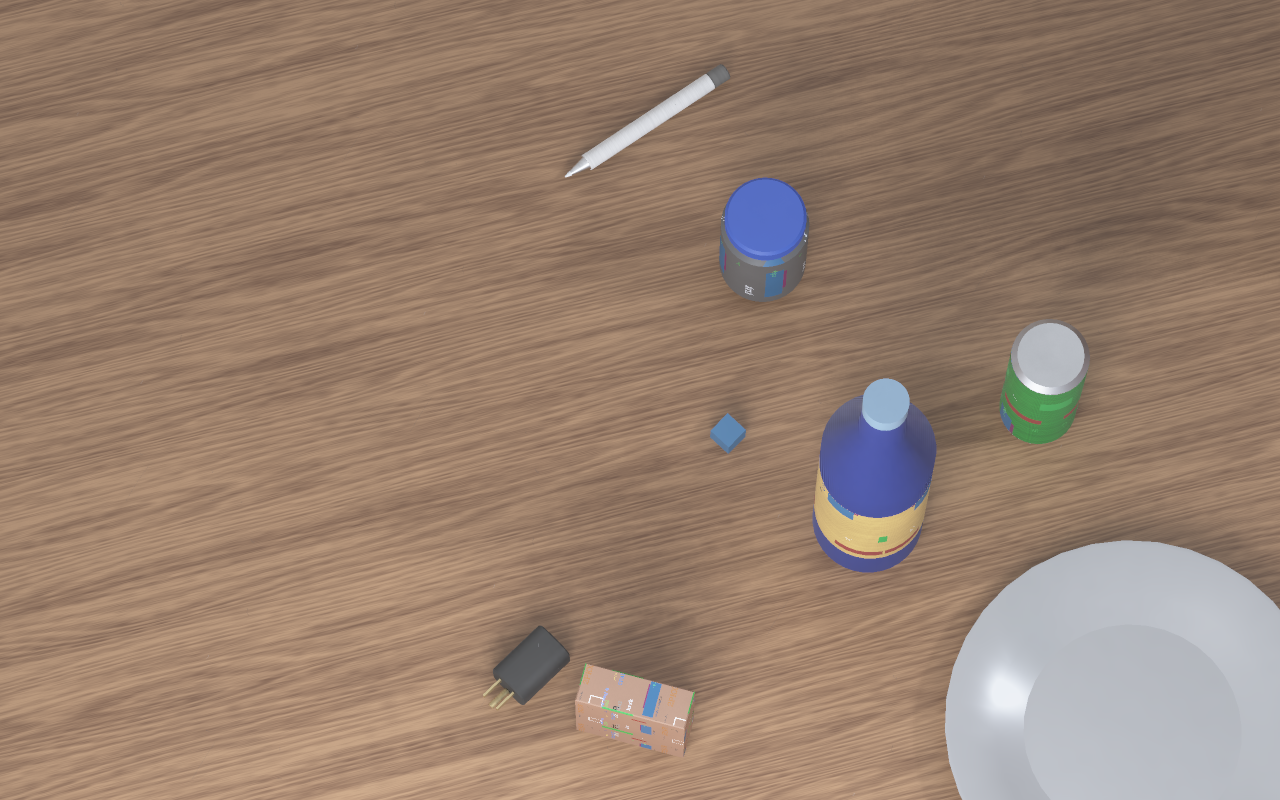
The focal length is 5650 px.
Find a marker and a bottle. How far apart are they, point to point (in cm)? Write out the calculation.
Marker: at (651, 120), depth ~ 396.3 cm
Bottle: at (873, 479), depth ~ 368.9 cm
Offset across the image ~ 28.7 cm
Depth offset = 396.3 - 368.9 = 27.4 cm
Straight-line distance = sqrt(offset across the image**2 + depth offset**2) = sqrt(28.7**2 + 27.4**2) = 39.7 cm
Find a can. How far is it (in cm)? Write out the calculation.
Position in the image: (1044, 381)
Edge pixels: (1006, 372), (1081, 391)
Apparent span = sqrt((1081 - 1006)**2 + (391 - 372)**2) = 77 px
Physical span ~ 5.2 cm
Depth = focal length * physical span / apparent span = 5650 * 5.2 / 77 = 381.6 cm
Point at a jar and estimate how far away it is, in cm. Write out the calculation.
Position in the image: (763, 240)
Edge pixels: (720, 237), (807, 242)
Apparent span = sqrt((807 - 720)**2 + (242 - 237)**2) = 87 px
Physical span ~ 6.0 cm
Depth = focal length * physical span / apparent span = 5650 * 6.0 / 87 = 389.7 cm
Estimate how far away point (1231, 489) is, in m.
3.90
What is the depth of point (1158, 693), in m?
3.86
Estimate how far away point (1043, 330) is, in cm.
379.5
